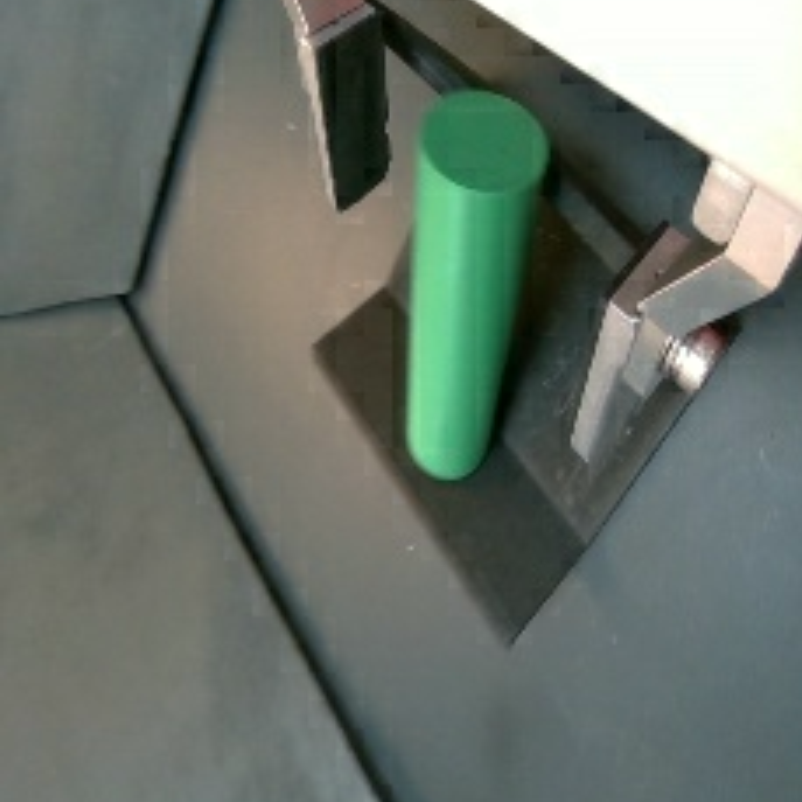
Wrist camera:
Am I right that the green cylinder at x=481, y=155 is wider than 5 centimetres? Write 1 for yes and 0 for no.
0

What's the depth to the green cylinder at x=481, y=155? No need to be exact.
13 centimetres

